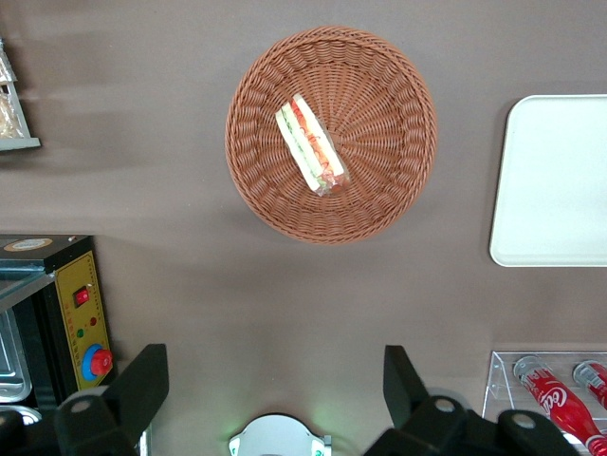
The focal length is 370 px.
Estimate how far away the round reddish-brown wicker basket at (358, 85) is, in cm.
49.8
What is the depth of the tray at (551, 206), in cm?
58.3
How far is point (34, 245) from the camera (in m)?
0.56
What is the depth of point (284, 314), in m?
0.65
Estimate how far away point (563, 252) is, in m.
0.60
